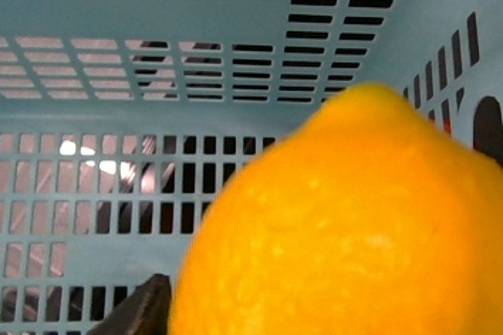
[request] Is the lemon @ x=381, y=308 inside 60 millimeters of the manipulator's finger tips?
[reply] yes
